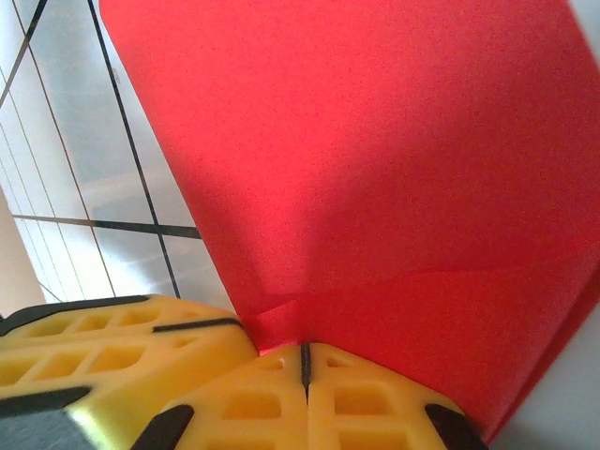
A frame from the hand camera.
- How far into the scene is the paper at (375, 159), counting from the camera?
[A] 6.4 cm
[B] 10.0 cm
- A
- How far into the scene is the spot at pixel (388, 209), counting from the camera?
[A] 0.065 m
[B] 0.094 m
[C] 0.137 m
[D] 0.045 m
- A
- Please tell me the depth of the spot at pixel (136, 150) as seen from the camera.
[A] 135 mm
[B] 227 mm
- A
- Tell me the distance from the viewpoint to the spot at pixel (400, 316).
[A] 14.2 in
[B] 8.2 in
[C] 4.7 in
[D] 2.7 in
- D
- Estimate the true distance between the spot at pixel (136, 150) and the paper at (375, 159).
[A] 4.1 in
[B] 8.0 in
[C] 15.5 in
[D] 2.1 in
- A
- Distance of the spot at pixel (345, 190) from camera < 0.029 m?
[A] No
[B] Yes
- A
